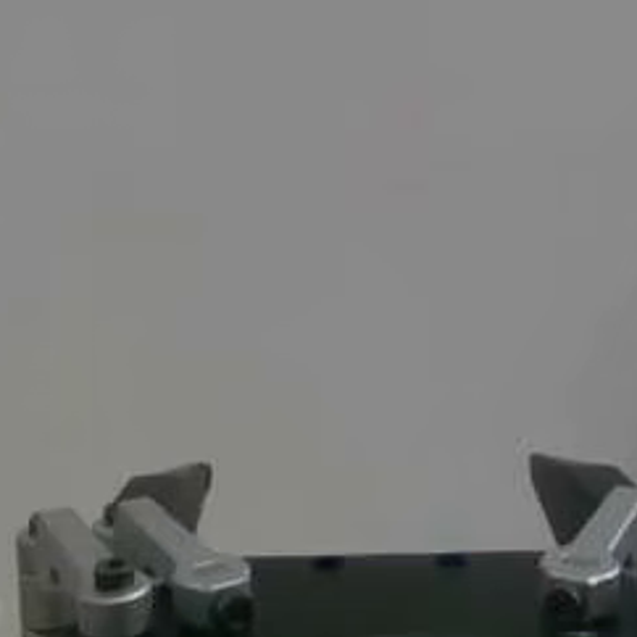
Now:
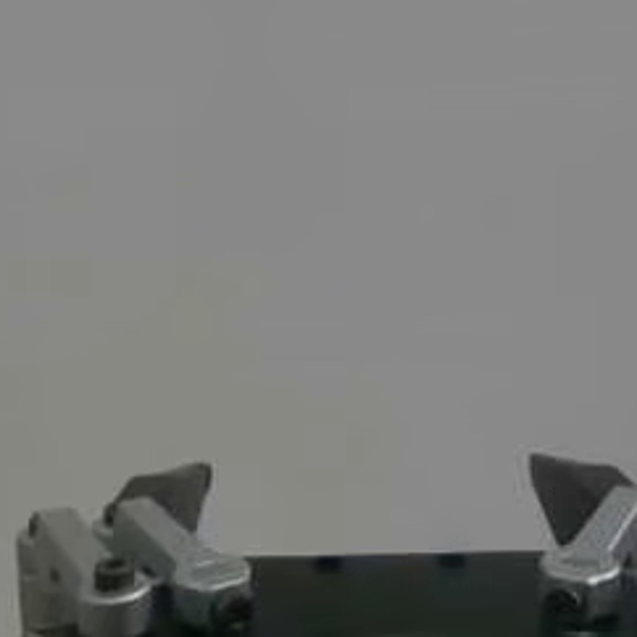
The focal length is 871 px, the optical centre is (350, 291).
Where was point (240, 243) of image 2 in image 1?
[158, 229]
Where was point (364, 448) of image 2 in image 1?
[288, 432]
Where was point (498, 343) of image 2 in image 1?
[418, 322]
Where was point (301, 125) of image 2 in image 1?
[217, 111]
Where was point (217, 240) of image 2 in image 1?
[134, 227]
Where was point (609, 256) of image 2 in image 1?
[523, 234]
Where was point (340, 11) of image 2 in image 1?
[254, 0]
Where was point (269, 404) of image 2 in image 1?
[191, 390]
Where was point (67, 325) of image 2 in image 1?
out of view
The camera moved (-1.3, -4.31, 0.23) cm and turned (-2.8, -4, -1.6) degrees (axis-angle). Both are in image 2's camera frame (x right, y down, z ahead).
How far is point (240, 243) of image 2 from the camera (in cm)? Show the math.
Match in image 1: (158, 229)
Lens distortion: small
Without the rotation = (158, 229) rotated by (2.8, 4, 1.6) degrees = (223, 183)
Disparity in y = 183 - 243 = -60 px
Pixels from centre = 183 - 291 = -108 px
Depth = (focal length · move down - pixels from centre · move ahead) / disparity = (871 · (-4.31) - (-108) · 0.23) / (-60) = (-3754.01 - (-24.84)) / (-60) = -3729.17 / (-60) = 62.2 cm
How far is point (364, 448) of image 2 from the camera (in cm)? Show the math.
Match in image 1: (288, 432)
Lens distortion: small
Without the rotation = (288, 432) rotated by (2.8, 4, 1.6) degrees = (346, 387)
Disparity in y = 387 - 448 = -61 px
Pixels from centre = 387 - 291 = 96 px
Depth = (focal length · move down - pixels from centre · move ahead) / disparity = (871 · (-4.31) - 96 · 0.23) / (-61) = (-3754.01 - 22.08) / (-61) = -3776.09 / (-61) = 61.9 cm
